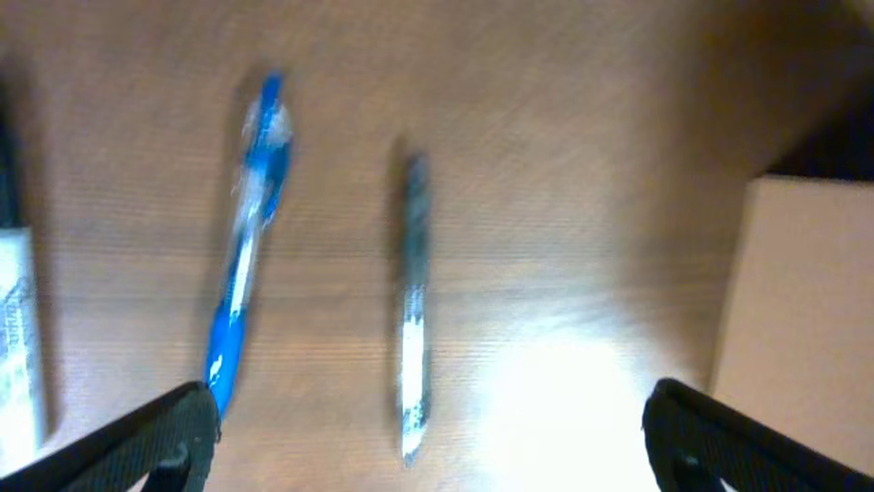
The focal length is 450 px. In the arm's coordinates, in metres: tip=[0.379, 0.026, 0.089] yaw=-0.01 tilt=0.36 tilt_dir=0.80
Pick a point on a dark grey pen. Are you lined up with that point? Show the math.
Dark grey pen: at (417, 193)
Spot straight below the gripper: (378, 281)
Error right in the picture ≈ 0.016 m
Error up in the picture ≈ 0.037 m
Picture right, in the arm's axes = (cos(yaw), sin(yaw)) = (cos(-0.01), sin(-0.01)) = (1.000, -0.010)
Picture up, in the arm's axes = (-sin(yaw), cos(yaw)) = (0.010, 1.000)
Move = error right * picture right + error up * picture up = 0.016 * (1.000, -0.010) + 0.037 * (0.010, 1.000) = (0.016, 0.037) m
New position = tip + move = (0.379, 0.026) + (0.016, 0.037) = (0.395, 0.063) m
Length of the move = sqrt(0.016^2 + 0.037^2) = 0.040 m
Lined up (within 0.02 m)? 0.040 >= 0.02, so no
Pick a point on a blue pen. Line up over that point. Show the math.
Blue pen: at (268, 120)
Spot straight below the gripper: (378, 281)
Error right in the picture ≈ -0.040 m
Error up in the picture ≈ 0.064 m
Picture right, in the arm's axes = (cos(yaw), sin(yaw)) = (cos(-0.01), sin(-0.01)) = (1.000, -0.010)
Picture up, in the arm's axes = (-sin(yaw), cos(yaw)) = (0.010, 1.000)
Move = error right * picture right + error up * picture up = -0.040 * (1.000, -0.010) + 0.064 * (0.010, 1.000) = (-0.039, 0.064) m
New position = tip + move = (0.379, 0.026) + (-0.039, 0.064) = (0.340, 0.090) m
Length of the move = sqrt((-0.039)^2 + 0.064^2) = 0.075 m
Already lined up (within 0.02 m)? 0.075 >= 0.02, so no
